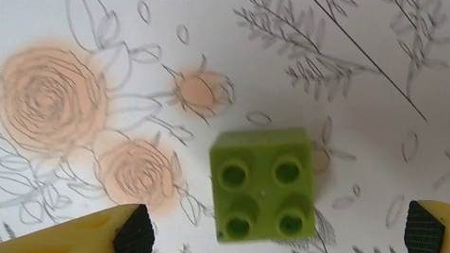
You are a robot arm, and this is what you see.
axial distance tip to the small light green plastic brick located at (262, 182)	2.0 centimeters
